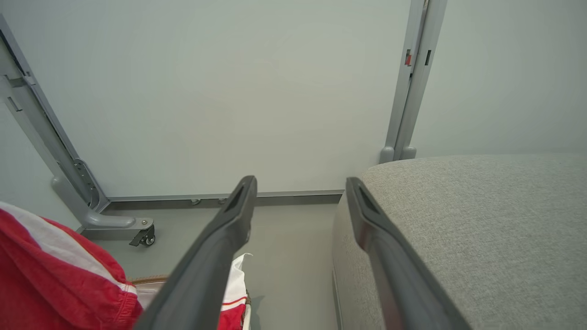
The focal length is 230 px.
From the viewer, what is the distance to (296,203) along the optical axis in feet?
2.65

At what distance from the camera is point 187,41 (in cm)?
51.6

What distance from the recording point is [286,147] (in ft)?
2.19

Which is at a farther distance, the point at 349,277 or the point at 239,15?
the point at 239,15

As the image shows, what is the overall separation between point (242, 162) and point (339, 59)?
396 mm

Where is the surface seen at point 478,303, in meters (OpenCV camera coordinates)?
(0.164, 0.123, 0.190)

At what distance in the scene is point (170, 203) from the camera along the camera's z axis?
2.767 ft

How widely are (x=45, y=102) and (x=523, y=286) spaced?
100.4cm

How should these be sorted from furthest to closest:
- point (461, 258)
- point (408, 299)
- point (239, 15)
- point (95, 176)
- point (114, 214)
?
point (114, 214)
point (95, 176)
point (239, 15)
point (461, 258)
point (408, 299)

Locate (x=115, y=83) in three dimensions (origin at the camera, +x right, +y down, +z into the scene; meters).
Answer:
(-0.456, -0.210, 0.563)

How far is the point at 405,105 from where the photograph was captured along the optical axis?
1.997 feet

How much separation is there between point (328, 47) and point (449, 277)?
0.51 m

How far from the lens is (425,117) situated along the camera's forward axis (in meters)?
0.62

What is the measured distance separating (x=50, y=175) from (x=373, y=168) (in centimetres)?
80.0

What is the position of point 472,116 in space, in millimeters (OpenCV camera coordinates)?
(502, -134, 615)

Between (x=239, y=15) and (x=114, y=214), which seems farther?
(x=114, y=214)

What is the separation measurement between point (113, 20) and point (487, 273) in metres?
0.79

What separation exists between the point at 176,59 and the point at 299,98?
0.32 m

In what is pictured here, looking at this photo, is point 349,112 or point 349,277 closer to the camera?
point 349,277

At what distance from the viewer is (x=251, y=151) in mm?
672

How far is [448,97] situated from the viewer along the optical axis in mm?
589

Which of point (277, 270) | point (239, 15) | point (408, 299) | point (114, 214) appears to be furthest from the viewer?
point (114, 214)

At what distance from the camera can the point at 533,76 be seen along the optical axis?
55.3cm
